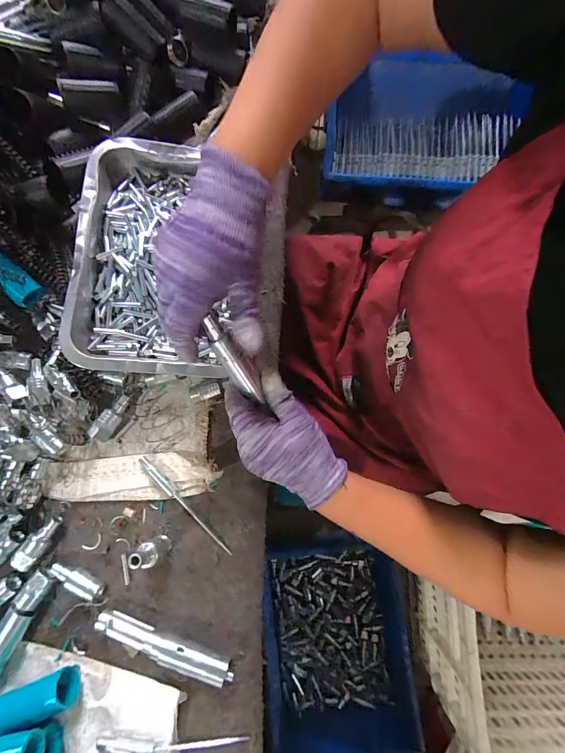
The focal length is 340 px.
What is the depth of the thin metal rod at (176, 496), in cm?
34.1
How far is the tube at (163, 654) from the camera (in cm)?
30.8
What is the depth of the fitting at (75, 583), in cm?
32.3
